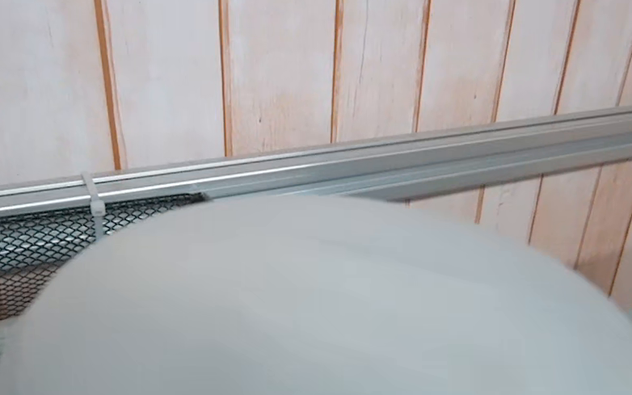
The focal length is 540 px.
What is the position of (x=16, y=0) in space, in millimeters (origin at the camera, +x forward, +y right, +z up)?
(257, -141, 85)

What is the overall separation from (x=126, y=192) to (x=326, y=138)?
147 mm

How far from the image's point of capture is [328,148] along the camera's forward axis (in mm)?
350

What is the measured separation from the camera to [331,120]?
0.364 meters

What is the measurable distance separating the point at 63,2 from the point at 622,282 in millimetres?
585

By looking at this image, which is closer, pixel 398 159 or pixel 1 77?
pixel 1 77

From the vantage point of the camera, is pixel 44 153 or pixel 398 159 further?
pixel 398 159

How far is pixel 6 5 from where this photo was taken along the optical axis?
0.837ft

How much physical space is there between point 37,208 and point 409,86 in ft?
0.824

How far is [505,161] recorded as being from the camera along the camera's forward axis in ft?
1.330

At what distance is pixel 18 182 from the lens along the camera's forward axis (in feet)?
0.904

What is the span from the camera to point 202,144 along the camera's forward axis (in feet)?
1.059

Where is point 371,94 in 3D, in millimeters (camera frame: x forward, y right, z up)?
(374, 35, 61)

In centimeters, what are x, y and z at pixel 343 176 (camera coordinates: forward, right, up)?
(34.2, 1.6, 1.0)

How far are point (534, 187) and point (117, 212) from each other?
0.359 meters

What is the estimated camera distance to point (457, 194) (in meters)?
0.439

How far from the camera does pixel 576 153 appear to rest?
17.29 inches

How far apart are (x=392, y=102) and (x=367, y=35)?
47 mm

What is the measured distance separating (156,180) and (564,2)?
1.084 ft

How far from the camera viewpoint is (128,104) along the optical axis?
29.5 centimetres
